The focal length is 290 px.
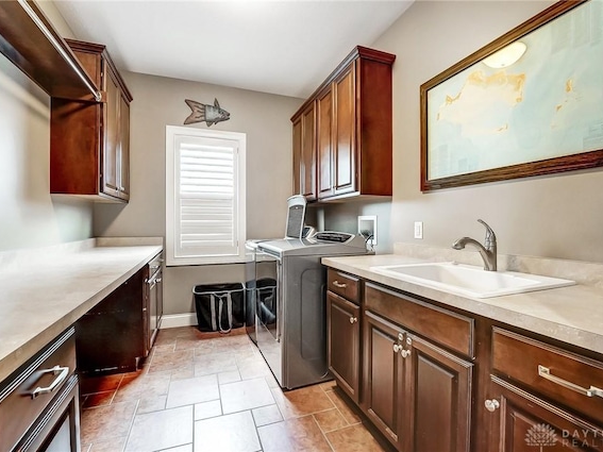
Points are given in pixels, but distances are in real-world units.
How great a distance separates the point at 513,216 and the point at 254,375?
6.49 feet

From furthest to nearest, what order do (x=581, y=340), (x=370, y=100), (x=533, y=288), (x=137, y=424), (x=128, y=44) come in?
(x=128, y=44) → (x=370, y=100) → (x=137, y=424) → (x=533, y=288) → (x=581, y=340)

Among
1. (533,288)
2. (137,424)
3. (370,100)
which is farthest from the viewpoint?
(370,100)

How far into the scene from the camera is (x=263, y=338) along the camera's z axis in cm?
248

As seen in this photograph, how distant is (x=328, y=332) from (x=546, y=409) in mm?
1347

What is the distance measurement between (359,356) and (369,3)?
238cm

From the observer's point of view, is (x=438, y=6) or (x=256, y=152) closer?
(x=438, y=6)

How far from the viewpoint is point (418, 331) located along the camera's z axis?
1219 mm

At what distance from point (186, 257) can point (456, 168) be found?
275 cm

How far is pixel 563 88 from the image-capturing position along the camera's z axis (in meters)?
1.21

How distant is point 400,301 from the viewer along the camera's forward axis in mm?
1323

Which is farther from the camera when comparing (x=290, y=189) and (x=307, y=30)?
(x=290, y=189)

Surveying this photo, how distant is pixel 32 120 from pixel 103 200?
95 centimetres

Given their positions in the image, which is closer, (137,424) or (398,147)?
(137,424)

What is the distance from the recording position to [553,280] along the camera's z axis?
1.17 metres

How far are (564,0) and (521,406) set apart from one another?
1574mm

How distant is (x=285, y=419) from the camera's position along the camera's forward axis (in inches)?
67.3

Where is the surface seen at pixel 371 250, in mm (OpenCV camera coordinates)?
(591, 206, 2449)

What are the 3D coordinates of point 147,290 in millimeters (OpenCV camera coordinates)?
(-1233, 520, 2347)

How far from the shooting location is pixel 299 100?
368cm

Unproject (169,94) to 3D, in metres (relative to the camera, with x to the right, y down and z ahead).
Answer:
(-1.43, -1.43, 3.18)

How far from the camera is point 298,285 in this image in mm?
2023

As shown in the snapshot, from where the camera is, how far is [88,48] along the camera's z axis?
217cm
